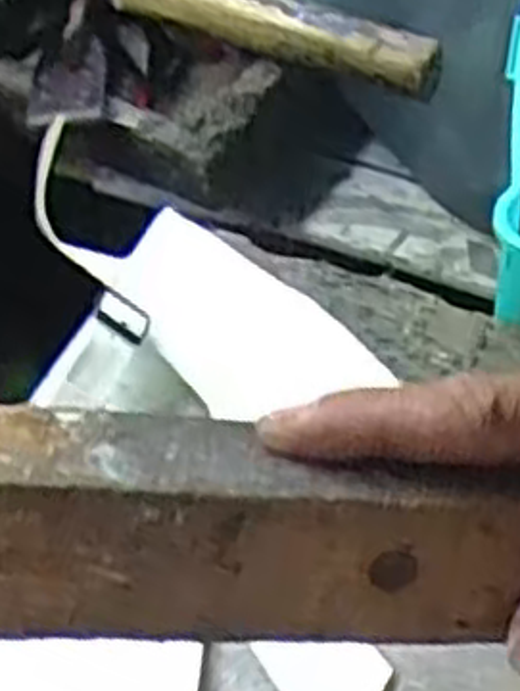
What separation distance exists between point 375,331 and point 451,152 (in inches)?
7.72

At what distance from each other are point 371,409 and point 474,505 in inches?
1.32

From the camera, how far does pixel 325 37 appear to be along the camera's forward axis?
0.70m

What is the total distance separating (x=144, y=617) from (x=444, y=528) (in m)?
0.07

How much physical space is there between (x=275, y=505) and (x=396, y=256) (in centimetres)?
48.1

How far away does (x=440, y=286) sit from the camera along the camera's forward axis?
740 millimetres

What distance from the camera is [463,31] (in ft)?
2.46

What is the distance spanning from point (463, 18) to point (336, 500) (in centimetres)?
53.3

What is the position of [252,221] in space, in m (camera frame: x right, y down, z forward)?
(-0.004, -0.073, 0.754)

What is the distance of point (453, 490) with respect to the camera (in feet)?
0.97

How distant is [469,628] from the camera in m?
0.31

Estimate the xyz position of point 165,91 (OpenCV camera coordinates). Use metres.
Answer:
(-0.057, -0.157, 0.800)

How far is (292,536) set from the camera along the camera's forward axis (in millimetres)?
282

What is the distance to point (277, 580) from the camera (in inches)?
11.28

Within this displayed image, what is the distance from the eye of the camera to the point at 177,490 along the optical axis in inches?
10.67

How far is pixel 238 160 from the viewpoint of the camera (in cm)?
75.5

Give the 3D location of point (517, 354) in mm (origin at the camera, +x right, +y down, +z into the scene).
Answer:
(125, 4, 603)
